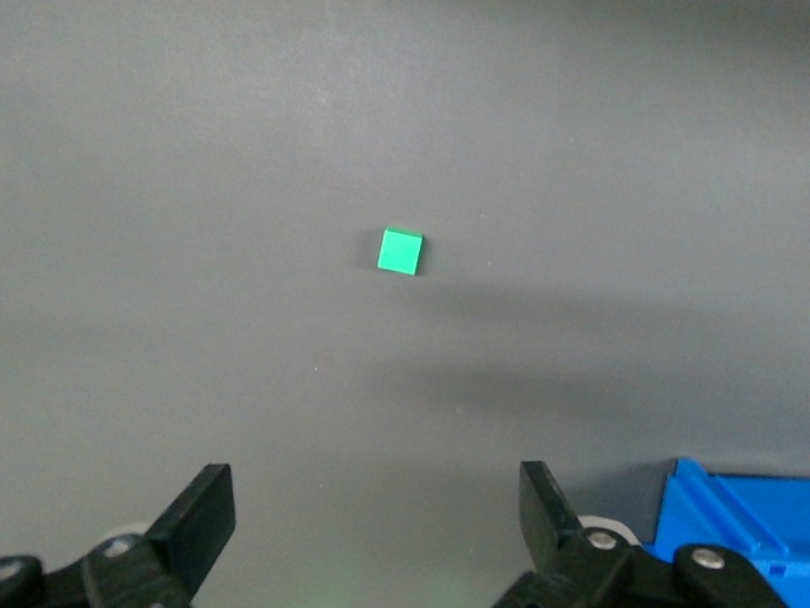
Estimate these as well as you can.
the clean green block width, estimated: 3.7 cm
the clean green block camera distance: 46.3 cm
